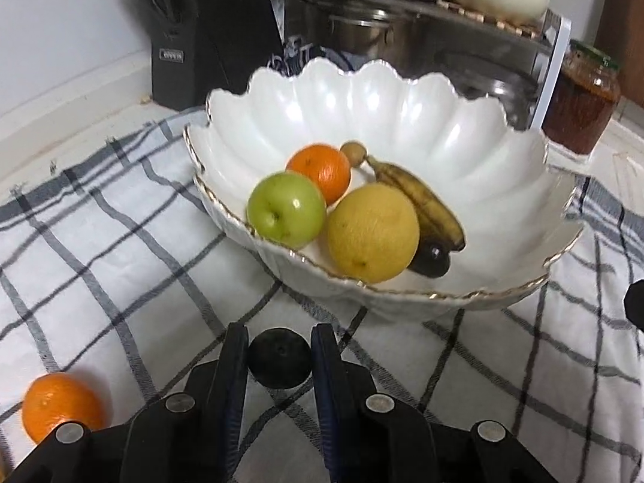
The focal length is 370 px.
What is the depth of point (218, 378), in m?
0.087
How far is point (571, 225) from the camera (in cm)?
17.8
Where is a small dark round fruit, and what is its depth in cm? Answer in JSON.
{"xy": [278, 353], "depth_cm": 11.6}
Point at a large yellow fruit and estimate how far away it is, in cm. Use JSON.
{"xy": [374, 226], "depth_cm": 19.2}
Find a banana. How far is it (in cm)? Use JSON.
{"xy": [438, 224], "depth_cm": 22.5}
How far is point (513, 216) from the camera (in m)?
0.248
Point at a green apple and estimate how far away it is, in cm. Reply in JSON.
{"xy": [284, 208], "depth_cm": 21.1}
